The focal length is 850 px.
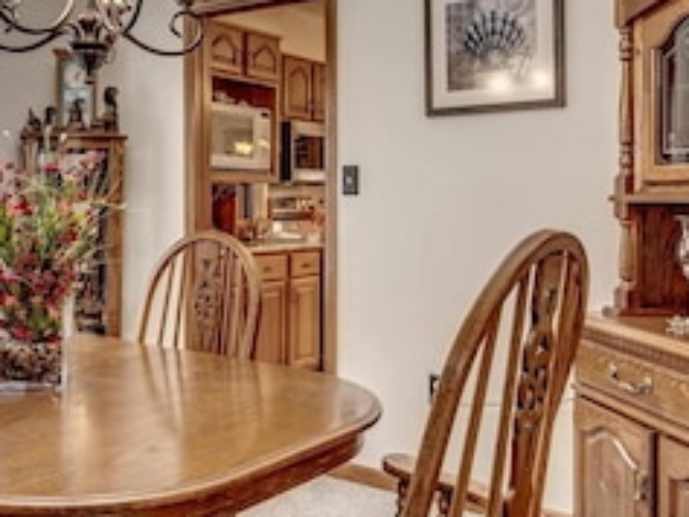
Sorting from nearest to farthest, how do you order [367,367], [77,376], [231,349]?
[77,376] → [231,349] → [367,367]

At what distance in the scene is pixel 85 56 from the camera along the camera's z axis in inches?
76.3

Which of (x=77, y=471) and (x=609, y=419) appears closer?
(x=77, y=471)

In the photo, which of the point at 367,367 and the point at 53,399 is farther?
the point at 367,367

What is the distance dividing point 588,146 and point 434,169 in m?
0.59

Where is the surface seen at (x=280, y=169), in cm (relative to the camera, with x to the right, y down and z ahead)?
(-46, -62, 579)

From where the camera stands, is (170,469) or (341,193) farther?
(341,193)

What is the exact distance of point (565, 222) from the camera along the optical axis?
124 inches

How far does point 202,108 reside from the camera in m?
4.04

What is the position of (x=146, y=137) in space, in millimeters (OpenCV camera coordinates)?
(-1014, -615, 4169)

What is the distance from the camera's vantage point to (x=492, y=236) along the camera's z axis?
10.8 feet

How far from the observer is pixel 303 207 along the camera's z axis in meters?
6.14

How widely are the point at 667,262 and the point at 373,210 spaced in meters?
1.25

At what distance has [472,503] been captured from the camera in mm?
1396

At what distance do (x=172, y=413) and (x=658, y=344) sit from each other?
124 centimetres

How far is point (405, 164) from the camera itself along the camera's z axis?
137 inches

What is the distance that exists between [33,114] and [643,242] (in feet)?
9.60

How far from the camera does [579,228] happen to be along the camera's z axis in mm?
3113

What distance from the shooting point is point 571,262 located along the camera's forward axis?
126cm

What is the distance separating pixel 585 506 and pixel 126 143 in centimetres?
271

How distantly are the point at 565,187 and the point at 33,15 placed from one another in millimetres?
2733

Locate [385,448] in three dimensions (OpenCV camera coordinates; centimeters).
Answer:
(14, 78, 368)

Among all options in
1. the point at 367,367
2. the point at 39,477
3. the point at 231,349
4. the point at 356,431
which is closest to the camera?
the point at 39,477
